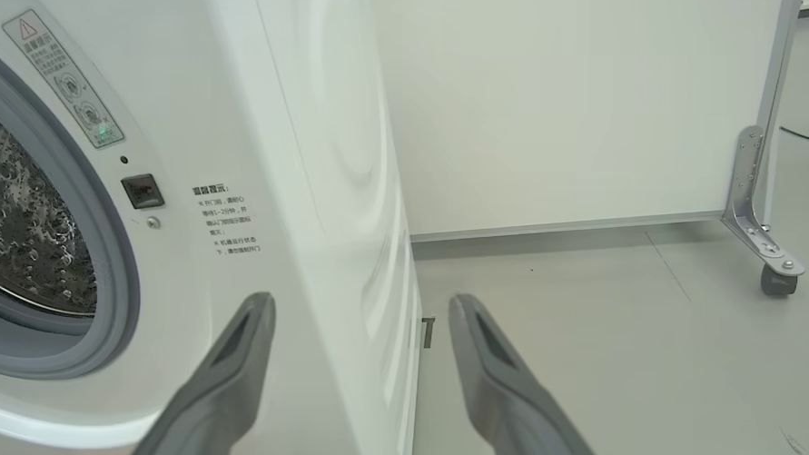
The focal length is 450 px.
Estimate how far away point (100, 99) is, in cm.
24.0
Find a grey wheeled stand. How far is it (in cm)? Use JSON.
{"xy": [782, 264], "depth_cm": 65.4}
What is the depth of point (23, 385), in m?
0.420
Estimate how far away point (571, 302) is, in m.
0.765
